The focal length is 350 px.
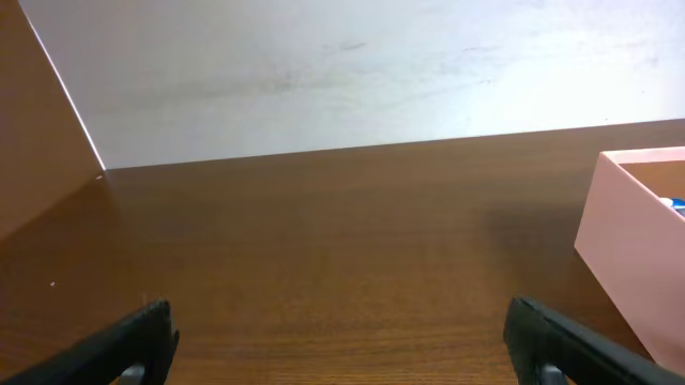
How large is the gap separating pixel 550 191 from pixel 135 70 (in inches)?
26.19

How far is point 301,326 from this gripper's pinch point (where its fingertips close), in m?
0.22

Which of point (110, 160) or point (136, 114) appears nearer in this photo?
point (136, 114)

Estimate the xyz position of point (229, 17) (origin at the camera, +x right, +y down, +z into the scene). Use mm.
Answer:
(-177, -272, 534)

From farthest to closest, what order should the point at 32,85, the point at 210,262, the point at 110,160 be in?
1. the point at 110,160
2. the point at 32,85
3. the point at 210,262

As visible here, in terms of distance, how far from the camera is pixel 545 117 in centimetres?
57.7

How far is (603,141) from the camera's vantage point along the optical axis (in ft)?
1.73

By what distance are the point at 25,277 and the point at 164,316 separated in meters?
0.47

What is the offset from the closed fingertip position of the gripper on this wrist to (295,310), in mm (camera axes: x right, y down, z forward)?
(-43, 73, 221)

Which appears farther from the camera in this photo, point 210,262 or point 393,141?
point 393,141

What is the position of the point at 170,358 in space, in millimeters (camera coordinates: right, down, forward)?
(-48, 46, 95)

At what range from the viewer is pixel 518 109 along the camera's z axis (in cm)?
57.4

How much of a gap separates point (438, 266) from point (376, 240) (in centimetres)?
7.7

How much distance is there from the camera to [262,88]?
0.58 meters

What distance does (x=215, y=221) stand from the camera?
1.523 feet

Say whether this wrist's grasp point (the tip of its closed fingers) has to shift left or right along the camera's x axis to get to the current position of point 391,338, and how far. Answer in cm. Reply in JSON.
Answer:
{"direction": "right", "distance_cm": 3.9}

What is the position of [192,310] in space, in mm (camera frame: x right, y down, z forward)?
(-145, 113, 331)

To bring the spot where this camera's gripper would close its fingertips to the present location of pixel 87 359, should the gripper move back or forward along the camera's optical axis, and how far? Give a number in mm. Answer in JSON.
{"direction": "back", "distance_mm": 32}

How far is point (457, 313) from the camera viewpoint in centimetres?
29.1

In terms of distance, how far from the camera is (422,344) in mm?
271

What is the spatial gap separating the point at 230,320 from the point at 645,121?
2.271 ft

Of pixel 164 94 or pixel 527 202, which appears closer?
pixel 527 202

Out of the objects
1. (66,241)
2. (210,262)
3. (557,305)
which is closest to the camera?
(557,305)

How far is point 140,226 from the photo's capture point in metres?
0.48

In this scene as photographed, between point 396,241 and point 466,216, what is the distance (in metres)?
0.09

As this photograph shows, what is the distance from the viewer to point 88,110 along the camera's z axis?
0.63 m

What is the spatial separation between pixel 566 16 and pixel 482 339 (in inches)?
19.26
